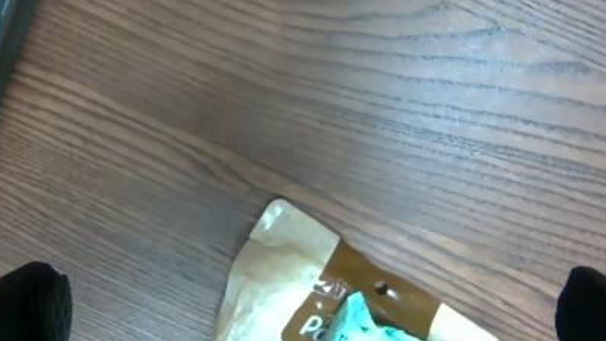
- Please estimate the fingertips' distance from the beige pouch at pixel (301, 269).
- About 17.9 cm.
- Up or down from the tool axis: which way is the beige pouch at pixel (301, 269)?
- Down.
